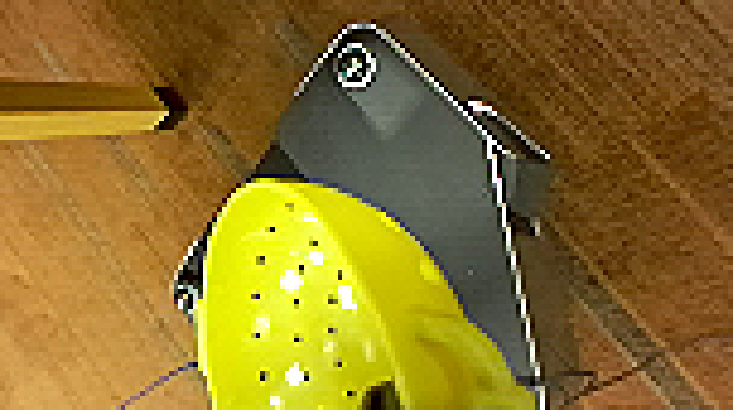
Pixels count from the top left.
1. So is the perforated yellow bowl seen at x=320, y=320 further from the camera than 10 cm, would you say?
yes
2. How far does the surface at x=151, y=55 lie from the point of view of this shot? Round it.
110 cm
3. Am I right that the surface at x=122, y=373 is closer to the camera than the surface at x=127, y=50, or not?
no
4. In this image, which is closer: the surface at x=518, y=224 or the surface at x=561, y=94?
the surface at x=518, y=224
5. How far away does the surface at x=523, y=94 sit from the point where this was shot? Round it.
75 cm
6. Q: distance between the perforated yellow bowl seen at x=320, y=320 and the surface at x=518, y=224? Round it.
41 cm
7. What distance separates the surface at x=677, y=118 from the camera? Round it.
66 cm
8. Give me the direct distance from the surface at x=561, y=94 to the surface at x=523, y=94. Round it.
6 cm
